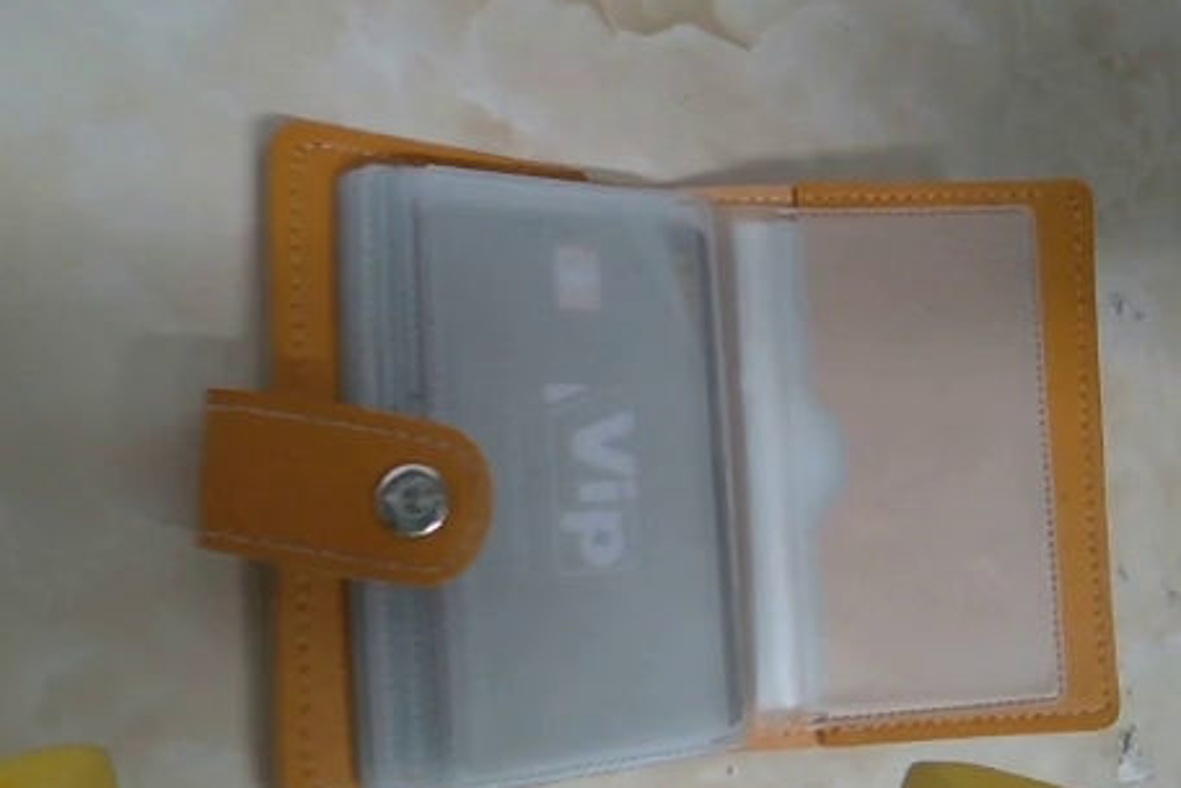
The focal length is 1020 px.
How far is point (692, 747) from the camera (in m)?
0.166
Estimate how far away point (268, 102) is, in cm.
15.8
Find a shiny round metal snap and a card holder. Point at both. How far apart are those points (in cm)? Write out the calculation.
Shiny round metal snap: pixel (410, 496), depth ≈ 13.2 cm
Card holder: pixel (767, 478), depth ≈ 18.0 cm
Difference across the image ≈ 5.9 cm
Depth difference = 18.0 - 13.2 = 4.8 cm
Total distance = sqrt(difference across the image^2 + depth difference^2) = sqrt(5.9^2 + 4.8^2) = 7.6 cm
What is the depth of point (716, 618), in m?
0.171
